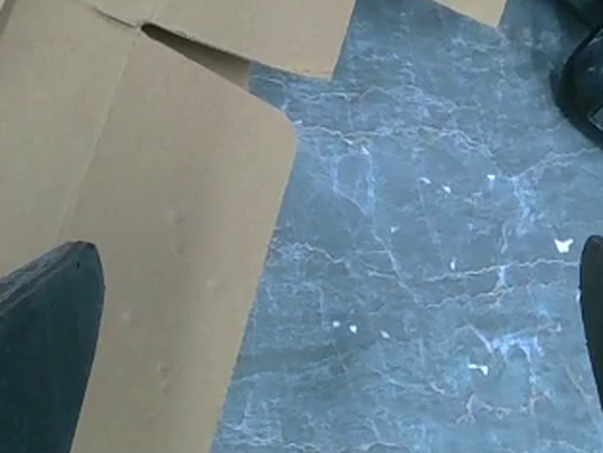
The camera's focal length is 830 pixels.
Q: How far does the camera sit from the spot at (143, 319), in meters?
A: Depth: 0.237 meters.
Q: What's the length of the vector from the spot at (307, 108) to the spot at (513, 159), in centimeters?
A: That's roughly 10.4 centimeters.
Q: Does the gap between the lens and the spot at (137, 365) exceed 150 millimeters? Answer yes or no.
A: yes
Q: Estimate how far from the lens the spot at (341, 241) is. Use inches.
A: About 12.6 inches.
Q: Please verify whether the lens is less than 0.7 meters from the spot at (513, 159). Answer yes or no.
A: yes
